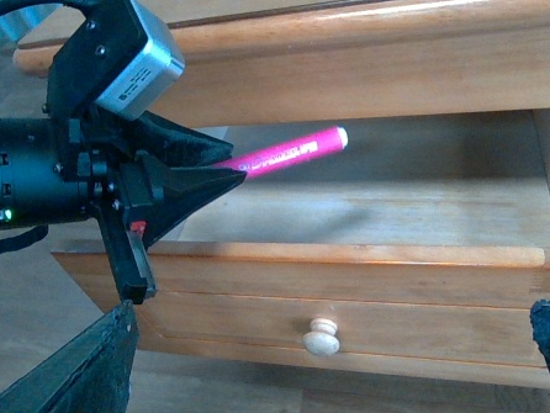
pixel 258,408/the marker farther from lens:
pixel 258,408
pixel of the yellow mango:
no yellow mango in view
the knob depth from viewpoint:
0.314 metres
